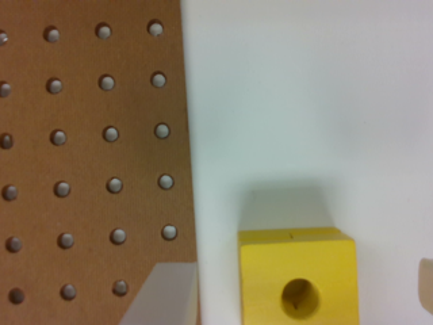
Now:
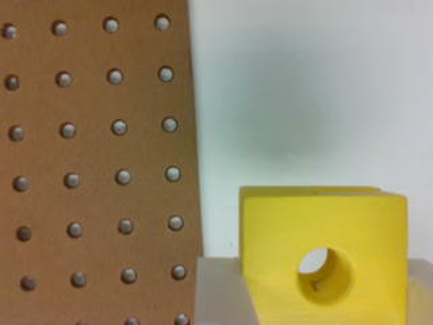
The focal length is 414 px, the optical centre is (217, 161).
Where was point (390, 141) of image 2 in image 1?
[390, 197]
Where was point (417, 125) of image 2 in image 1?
[418, 180]
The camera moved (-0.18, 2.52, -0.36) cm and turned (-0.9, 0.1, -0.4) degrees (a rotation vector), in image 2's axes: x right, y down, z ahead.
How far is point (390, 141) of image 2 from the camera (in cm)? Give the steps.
Same point in image 1: (390, 197)
Lens distortion: small
Without the rotation = (390, 197) rotated by (0.9, -0.1, 0.4) degrees = (389, 192)
Disparity in y = 192 - 141 = 51 px
Pixels from centre = 192 - 161 = 31 px
Depth = (focal length * move down - pixels from centre * move ahead) / disparity = (414 * 2.52 - 31 * (-0.36)) / 51 = (1043.28 - (-11.16)) / 51 = 1054.44 / 51 = 20.7 cm
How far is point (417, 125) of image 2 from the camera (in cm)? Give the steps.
Same point in image 1: (418, 180)
Lens distortion: small
Without the rotation = (418, 180) rotated by (0.9, -0.1, 0.4) degrees = (417, 175)
Disparity in y = 175 - 125 = 50 px
Pixels from centre = 175 - 161 = 14 px
Depth = (focal length * move down - pixels from centre * move ahead) / disparity = (414 * 2.52 - 14 * (-0.36)) / 50 = (1043.28 - (-5.04)) / 50 = 1048.32 / 50 = 21.0 cm
